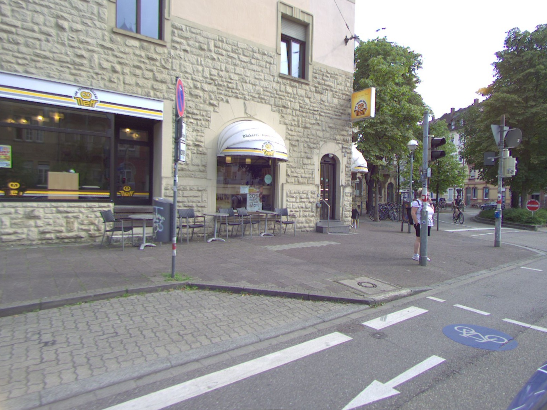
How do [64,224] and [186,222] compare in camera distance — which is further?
[186,222]

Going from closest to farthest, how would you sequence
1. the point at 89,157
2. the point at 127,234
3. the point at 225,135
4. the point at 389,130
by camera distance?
the point at 127,234 → the point at 225,135 → the point at 89,157 → the point at 389,130

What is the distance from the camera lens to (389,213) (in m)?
22.1

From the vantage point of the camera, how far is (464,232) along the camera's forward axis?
15.0 m

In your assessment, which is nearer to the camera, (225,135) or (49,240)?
(49,240)

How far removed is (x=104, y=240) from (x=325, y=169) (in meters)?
9.98

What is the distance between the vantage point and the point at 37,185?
26.2 ft

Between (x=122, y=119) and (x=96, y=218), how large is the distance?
107 inches

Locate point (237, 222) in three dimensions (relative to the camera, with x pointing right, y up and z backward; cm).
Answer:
(-100, -49, -950)

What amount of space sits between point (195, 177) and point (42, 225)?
3745 millimetres

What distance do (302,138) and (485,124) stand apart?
18647mm

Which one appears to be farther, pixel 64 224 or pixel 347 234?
pixel 347 234

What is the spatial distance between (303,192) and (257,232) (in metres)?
2.24

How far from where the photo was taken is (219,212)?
388 inches

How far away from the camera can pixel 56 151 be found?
1227cm

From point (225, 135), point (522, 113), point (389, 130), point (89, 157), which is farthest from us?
point (522, 113)

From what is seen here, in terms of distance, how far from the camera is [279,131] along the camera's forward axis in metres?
11.2

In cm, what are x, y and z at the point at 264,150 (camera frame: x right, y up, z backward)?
(-25, 149, -952)

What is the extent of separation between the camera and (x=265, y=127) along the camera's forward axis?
988 centimetres

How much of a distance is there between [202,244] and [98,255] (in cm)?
237

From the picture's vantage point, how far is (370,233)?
12.1 meters

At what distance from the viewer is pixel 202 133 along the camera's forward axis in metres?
9.70

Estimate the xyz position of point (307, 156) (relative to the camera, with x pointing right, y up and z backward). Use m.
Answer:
(1.19, 1.63, -11.85)
